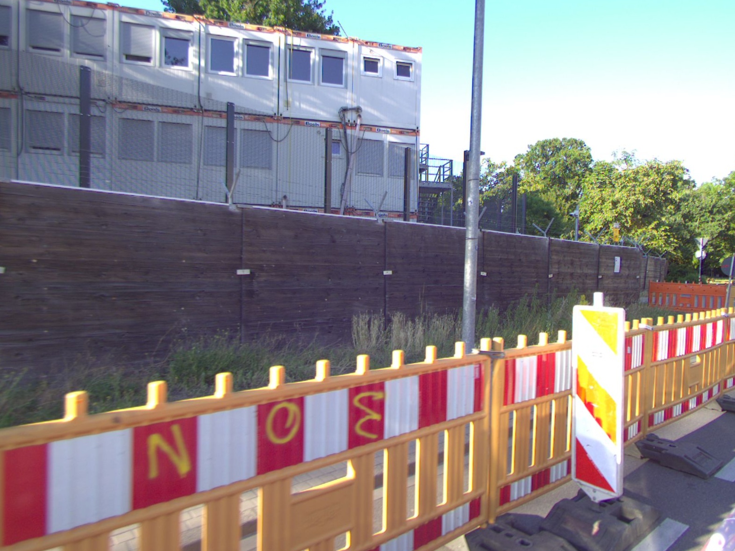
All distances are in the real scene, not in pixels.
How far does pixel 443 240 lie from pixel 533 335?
2272 mm

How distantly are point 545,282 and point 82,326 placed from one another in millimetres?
8987

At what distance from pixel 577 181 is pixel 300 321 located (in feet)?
259

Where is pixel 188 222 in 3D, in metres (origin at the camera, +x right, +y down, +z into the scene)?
(-2.18, -0.63, 5.73)

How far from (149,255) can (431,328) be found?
4.65 m

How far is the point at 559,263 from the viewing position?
1079cm

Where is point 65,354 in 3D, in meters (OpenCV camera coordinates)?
(-3.14, 0.80, 4.96)

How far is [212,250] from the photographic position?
233 inches

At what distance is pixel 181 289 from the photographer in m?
5.67

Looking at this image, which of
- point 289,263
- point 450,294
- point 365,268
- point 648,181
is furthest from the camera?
point 648,181

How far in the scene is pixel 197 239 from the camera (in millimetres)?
5791

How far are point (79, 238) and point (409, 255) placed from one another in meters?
4.78

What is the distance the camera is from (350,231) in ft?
23.7

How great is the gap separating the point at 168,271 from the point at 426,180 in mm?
15040

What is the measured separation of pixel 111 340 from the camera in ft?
17.3

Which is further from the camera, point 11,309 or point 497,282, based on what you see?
point 497,282

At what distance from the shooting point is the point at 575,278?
11340mm

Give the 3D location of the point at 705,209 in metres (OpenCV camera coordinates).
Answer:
(30.53, -5.69, 40.78)

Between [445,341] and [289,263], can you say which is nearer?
[289,263]

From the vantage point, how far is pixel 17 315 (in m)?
4.71

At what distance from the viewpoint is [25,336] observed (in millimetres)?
4759

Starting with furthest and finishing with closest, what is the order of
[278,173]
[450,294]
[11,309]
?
[278,173]
[450,294]
[11,309]

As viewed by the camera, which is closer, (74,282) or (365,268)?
(74,282)
